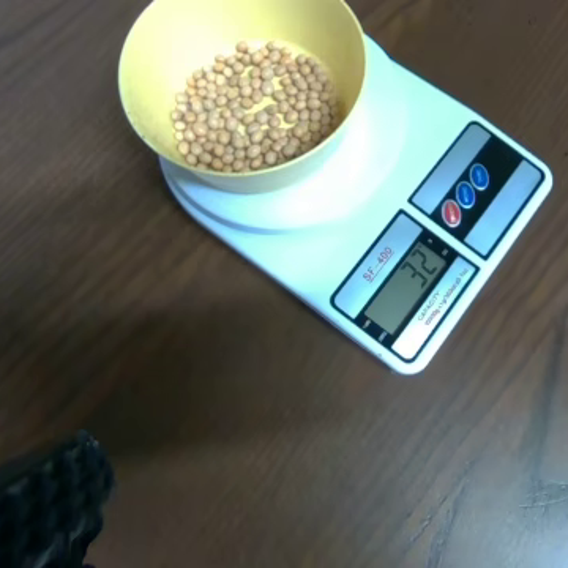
I need to point straight at the pale-yellow bowl located at (185,30). How much left/right, how much up/down, in mm? Answer: 88 to the left and 74 up
From the wrist camera view, how far is the display located at (417,273) from the fingertips, in mm? Number only. Answer: 192
left or right for the white scale located at (385,250) Answer: right
Along the gripper's forward direction, how far do the fingertips have left to the white scale located at (385,250), in mm? Number only. Answer: 190
